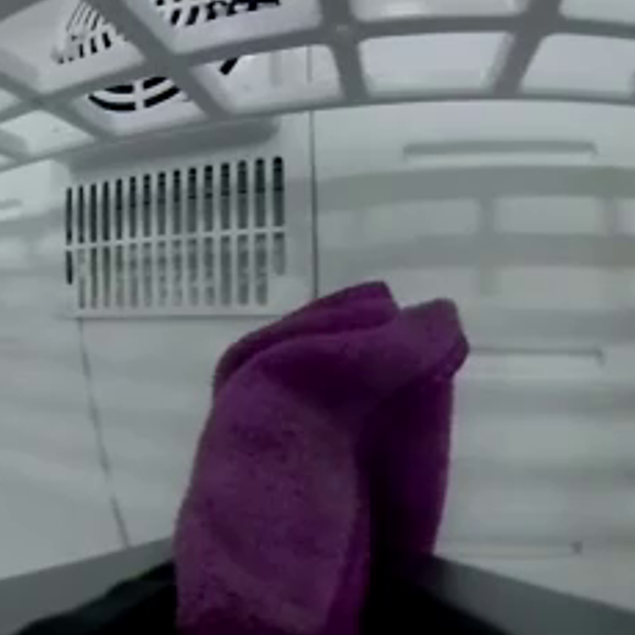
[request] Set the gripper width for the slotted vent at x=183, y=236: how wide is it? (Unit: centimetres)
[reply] 4.9 centimetres
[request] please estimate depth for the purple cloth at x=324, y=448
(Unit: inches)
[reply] 3.5 inches
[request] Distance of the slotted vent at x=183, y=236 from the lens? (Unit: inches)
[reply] 5.3 inches
